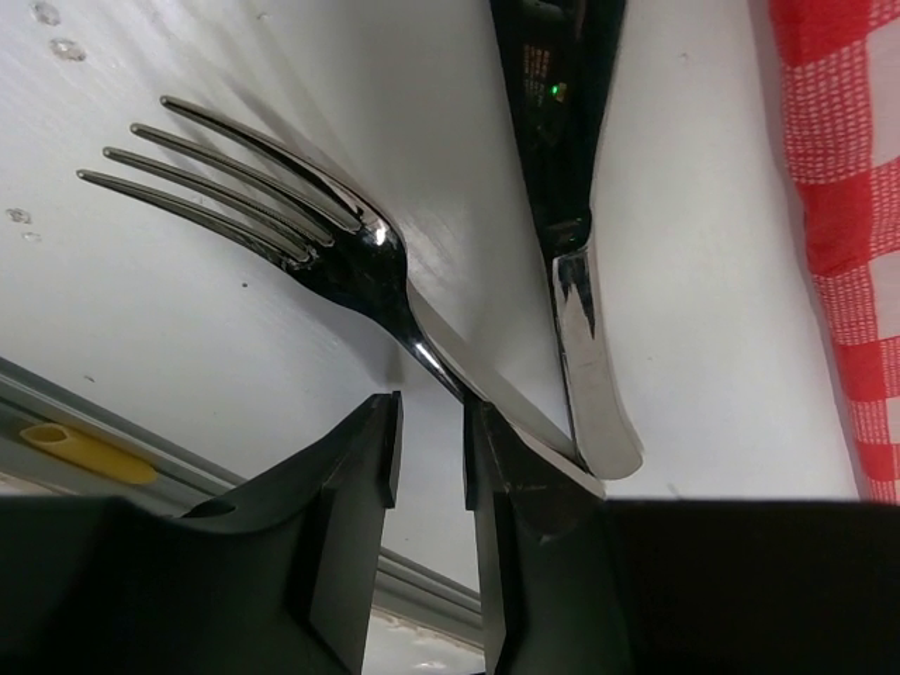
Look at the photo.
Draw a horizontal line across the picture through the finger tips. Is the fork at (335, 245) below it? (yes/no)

no

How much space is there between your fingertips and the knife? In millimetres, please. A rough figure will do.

92 millimeters

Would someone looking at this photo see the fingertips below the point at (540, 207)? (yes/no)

yes

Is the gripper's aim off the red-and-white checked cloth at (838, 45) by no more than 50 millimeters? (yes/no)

no

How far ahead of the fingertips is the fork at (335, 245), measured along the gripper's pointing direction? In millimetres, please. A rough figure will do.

7 millimeters

